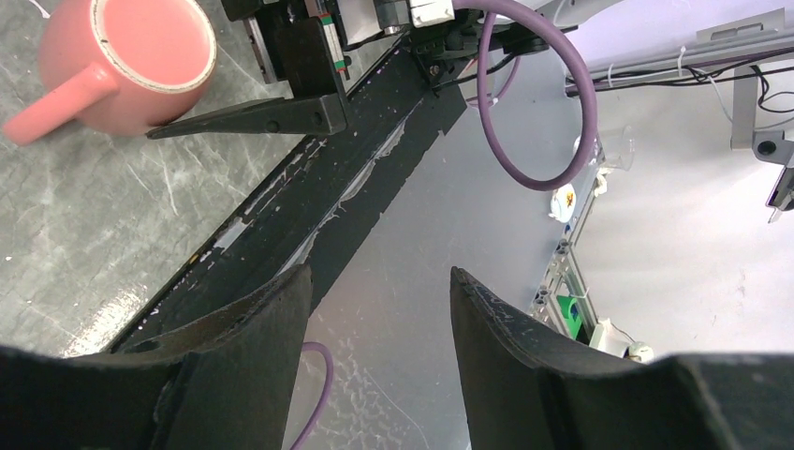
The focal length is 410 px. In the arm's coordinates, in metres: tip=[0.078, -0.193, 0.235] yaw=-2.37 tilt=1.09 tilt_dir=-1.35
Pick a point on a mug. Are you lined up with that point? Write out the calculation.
Mug: at (127, 51)
Where the gripper would land if lowered straight down: (178, 242)
Offset right in the picture ≈ -0.054 m
Offset up in the picture ≈ 0.103 m
Picture right, in the arm's axes = (cos(yaw), sin(yaw)) = (cos(-2.37), sin(-2.37)) = (-0.717, -0.697)
Picture up, in the arm's axes = (-sin(yaw), cos(yaw)) = (0.697, -0.717)
Move = offset right × picture right + offset up × picture up = -0.054 × (-0.717, -0.697) + 0.103 × (0.697, -0.717) = (0.111, -0.036) m
Goal = tip + move = (0.078, -0.193) + (0.111, -0.036) = (0.189, -0.229) m
Distance to move = √(0.111² + (-0.036)²) = 0.117 m
Lined up (within 0.02 m)? 0.117 ≥ 0.02, so no
